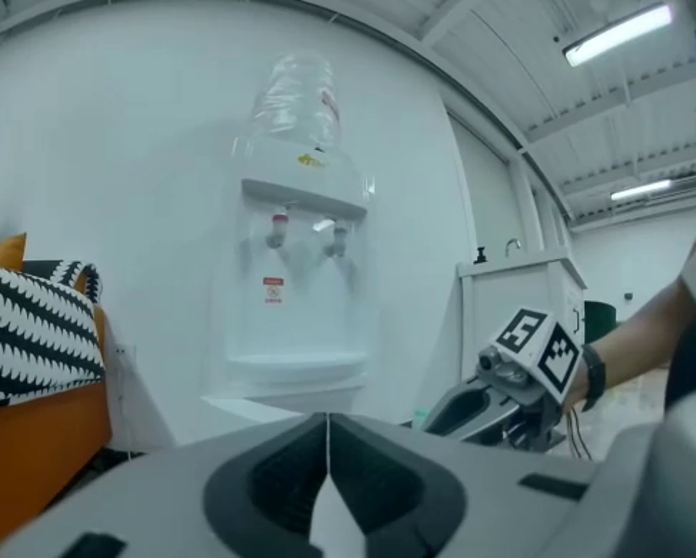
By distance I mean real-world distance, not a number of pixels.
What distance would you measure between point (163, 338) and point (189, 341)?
2.96 inches

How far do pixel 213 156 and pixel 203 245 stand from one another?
32.2cm

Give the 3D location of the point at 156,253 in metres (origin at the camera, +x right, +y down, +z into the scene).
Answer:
(-0.542, -0.089, 0.489)

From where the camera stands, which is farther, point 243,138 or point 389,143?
point 389,143

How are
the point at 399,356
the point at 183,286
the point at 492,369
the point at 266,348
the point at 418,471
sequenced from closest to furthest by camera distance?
the point at 418,471, the point at 492,369, the point at 266,348, the point at 183,286, the point at 399,356

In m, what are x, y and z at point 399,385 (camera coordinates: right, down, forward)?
(0.206, 0.408, 0.765)

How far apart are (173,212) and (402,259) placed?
0.824 meters

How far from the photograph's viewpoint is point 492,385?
0.196 m

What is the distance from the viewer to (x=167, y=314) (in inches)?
18.77

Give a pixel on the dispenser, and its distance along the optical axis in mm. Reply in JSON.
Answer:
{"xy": [299, 271], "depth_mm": 381}

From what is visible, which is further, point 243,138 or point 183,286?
point 183,286

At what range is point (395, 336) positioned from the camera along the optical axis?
2.591 feet

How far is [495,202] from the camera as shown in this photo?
1.906 metres

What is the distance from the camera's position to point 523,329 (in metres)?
0.189

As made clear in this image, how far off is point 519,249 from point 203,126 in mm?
1711

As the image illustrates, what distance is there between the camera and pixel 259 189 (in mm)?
346

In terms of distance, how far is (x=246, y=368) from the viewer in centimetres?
26.9

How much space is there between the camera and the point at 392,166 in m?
0.965
